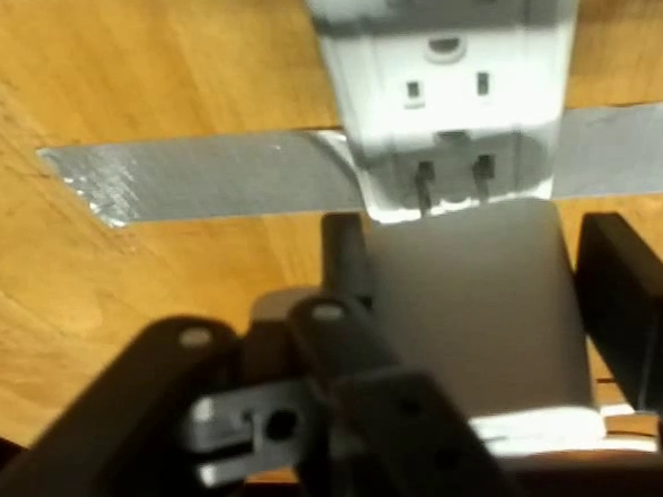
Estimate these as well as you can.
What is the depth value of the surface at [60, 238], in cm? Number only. 28.1
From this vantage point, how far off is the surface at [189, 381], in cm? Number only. 10.6
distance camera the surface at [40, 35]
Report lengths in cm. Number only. 18.4
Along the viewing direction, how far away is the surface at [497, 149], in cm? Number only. 17.0
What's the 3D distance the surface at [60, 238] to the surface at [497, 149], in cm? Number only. 16.9
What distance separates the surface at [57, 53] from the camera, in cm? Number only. 19.0
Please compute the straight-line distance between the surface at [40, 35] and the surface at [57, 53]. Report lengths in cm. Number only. 0.7
